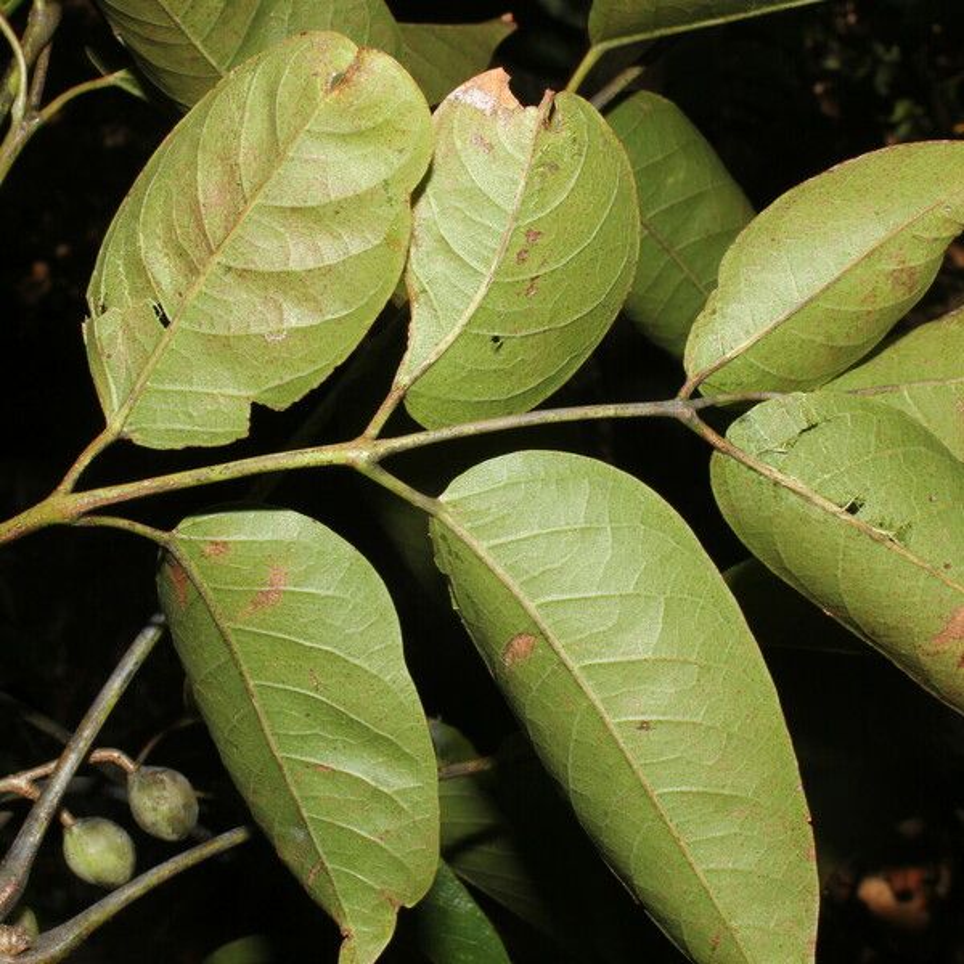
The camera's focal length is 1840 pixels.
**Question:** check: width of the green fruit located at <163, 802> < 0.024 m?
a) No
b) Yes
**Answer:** b

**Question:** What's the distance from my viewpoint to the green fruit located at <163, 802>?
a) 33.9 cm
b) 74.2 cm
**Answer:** a

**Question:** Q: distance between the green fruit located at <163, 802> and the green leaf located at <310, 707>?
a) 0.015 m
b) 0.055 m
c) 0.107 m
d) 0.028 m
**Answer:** b

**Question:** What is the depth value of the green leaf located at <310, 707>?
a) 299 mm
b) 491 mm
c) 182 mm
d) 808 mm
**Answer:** a

